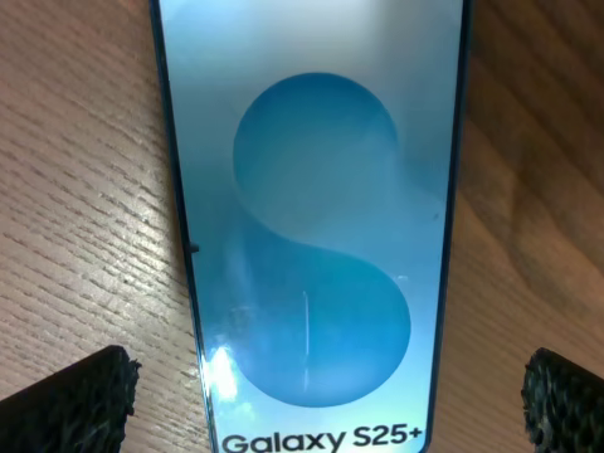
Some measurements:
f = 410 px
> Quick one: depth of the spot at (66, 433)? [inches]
3.0 inches
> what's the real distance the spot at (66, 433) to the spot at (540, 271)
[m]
0.135 metres
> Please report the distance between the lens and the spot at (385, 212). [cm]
11.4 centimetres
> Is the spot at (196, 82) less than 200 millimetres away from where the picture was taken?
yep
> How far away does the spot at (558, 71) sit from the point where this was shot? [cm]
11.0 centimetres
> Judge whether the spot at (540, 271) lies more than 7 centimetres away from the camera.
yep
